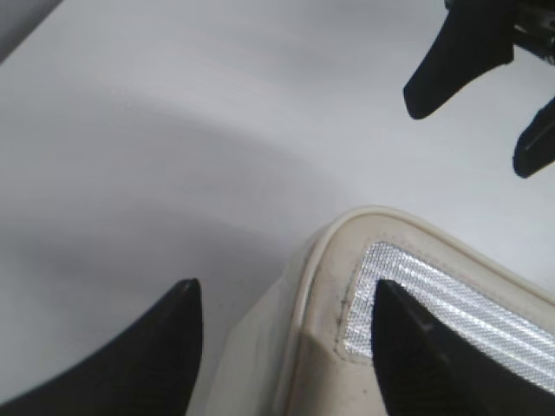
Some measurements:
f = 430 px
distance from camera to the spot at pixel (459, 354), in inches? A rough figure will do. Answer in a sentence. Seen from the camera, the spot at pixel (459, 354) lies at a depth of 3 inches.
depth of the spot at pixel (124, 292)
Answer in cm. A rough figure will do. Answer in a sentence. Seen from the camera, the spot at pixel (124, 292) lies at a depth of 26 centimetres.
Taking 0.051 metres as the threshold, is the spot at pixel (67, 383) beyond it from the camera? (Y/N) Y
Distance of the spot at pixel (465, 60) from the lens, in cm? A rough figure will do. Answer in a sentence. The depth of the spot at pixel (465, 60) is 19 centimetres.
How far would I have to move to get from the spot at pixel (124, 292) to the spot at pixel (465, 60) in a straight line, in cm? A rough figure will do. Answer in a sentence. The segment joining the spot at pixel (124, 292) and the spot at pixel (465, 60) has a length of 23 centimetres.
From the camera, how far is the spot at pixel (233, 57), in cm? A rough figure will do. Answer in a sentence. From the lens, the spot at pixel (233, 57) is about 38 centimetres away.
